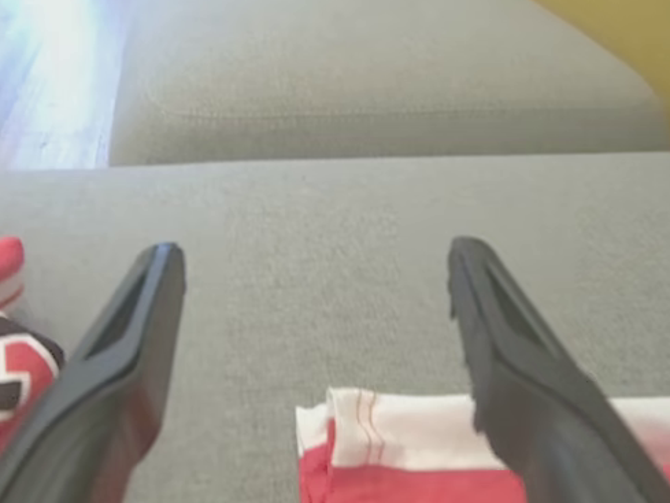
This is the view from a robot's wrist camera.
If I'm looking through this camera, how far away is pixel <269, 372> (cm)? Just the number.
27.4
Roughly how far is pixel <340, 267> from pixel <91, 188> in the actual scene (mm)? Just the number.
168
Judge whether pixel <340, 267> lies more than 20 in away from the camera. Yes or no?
No.
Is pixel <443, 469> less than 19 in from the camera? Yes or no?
Yes.
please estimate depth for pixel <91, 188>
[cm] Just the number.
39.6
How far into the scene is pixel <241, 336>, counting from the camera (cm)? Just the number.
28.9
